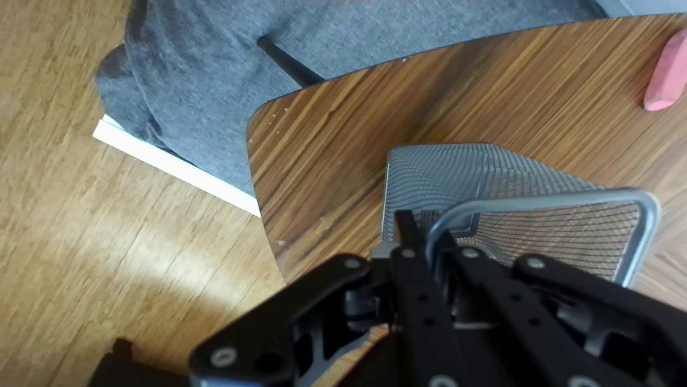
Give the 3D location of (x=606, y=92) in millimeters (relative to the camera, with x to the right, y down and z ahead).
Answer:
(190, -76, 287)

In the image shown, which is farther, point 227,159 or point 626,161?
point 227,159

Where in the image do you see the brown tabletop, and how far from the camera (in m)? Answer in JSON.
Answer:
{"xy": [333, 156], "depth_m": 0.261}

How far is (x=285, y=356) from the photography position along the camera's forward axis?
0.087 metres

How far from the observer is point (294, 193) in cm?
26.7

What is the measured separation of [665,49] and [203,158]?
0.672 m

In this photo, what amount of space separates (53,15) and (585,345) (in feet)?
4.302

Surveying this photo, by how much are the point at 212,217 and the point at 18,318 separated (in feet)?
2.446

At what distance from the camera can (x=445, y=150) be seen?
25.1cm

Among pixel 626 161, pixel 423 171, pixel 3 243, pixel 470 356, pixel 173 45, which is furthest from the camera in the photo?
pixel 3 243

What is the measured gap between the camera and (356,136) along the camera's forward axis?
25.8 cm

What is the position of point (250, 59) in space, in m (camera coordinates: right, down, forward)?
(-0.165, -0.234, 0.678)

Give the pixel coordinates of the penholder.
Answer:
[537,203]

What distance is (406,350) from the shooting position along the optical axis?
0.079 m

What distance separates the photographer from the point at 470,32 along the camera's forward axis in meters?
0.745

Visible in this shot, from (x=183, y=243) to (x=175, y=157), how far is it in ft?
2.019

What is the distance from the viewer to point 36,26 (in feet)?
3.311

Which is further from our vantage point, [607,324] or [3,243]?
[3,243]

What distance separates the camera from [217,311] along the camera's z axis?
1459 mm
